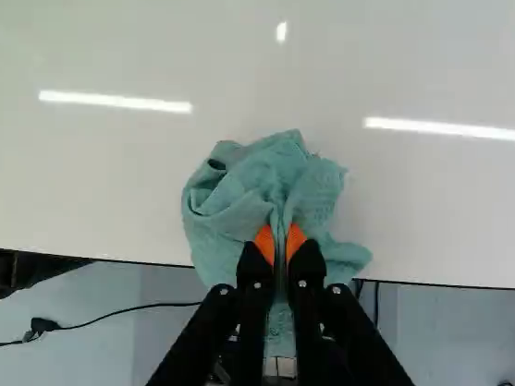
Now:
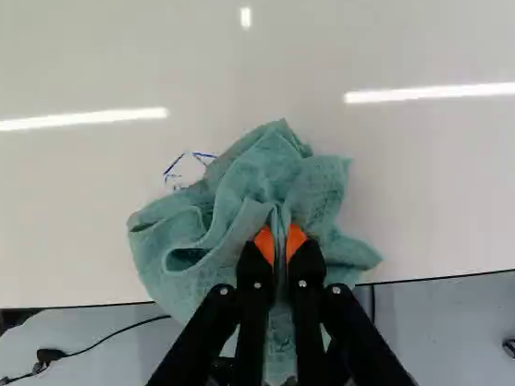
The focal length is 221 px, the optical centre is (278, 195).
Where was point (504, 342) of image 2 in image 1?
[499, 384]
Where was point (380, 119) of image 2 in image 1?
[452, 139]
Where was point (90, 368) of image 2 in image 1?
[81, 345]
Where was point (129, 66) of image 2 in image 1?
[236, 59]
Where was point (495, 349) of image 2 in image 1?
out of view
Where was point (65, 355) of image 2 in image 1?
[59, 327]
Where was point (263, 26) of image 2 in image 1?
[358, 44]
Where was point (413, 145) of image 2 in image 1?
[478, 166]
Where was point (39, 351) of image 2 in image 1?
[33, 319]
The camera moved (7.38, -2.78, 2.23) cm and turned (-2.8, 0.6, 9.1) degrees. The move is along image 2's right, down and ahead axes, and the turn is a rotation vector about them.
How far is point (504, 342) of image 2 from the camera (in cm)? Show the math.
In image 1: (499, 384)
Lens distortion: too large to triangulate
Estimated depth ≈ 92.5 cm
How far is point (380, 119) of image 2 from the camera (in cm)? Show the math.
In image 1: (452, 139)
Lens distortion: small
Without the rotation = (452, 139) rotated by (2.8, -0.6, -9.1) degrees = (439, 101)
Parallax in x = 439 − 380 = 59 px
Pixels from centre = 439 − 278 = 161 px
Depth = (focal length × move right − pixels from centre × move ahead) ÷ parallax = (221 × 7.38 − 161 × 2.23) ÷ 59 = (1630.98 − 359.03) ÷ 59 = 1271.95 ÷ 59 = 21.6 cm
